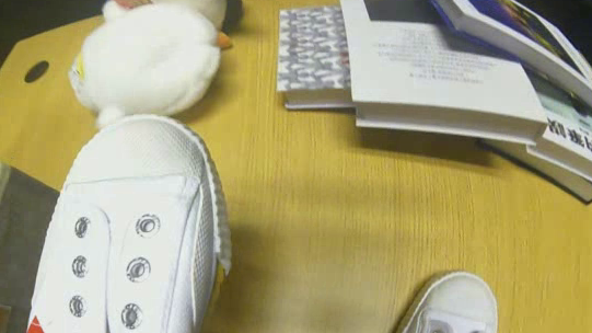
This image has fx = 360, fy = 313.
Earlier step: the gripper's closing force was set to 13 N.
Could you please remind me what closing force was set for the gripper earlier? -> The gripper's closing force was set to 13 N.
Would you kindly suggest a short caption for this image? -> Tabletop with assorted everyday items
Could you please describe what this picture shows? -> A pair of white shoes, a white plush toy and some books are on a yellowish wooden surface, with another object partly visible behind the toy.
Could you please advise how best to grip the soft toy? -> Gently, around its body
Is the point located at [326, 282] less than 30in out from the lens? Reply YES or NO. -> YES
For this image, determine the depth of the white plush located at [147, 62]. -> Looks like 12.5in.
